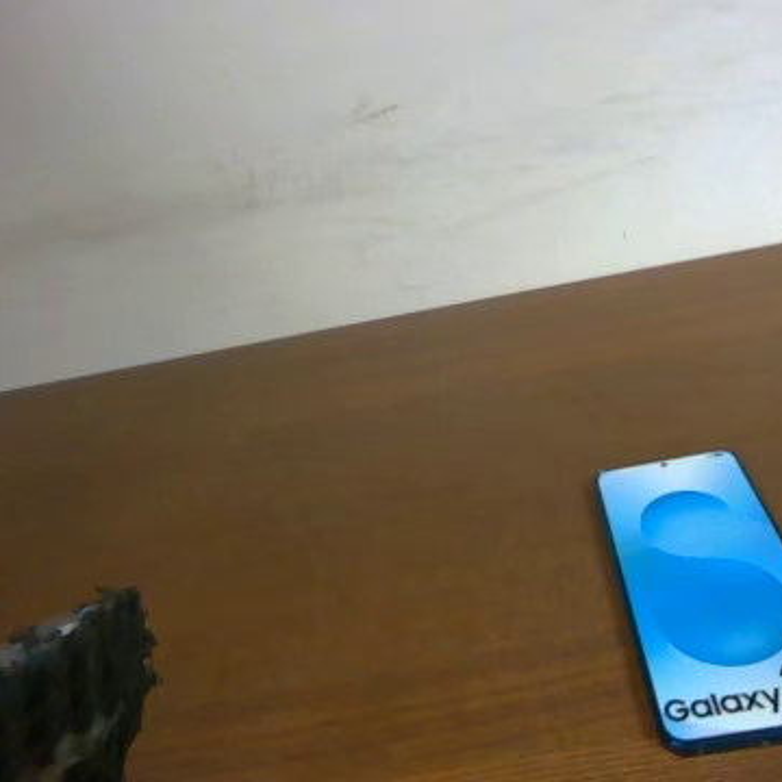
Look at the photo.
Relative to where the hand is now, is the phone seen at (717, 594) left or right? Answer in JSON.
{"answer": "right"}
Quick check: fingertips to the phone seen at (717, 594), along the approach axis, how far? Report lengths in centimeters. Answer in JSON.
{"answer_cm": 16.0}
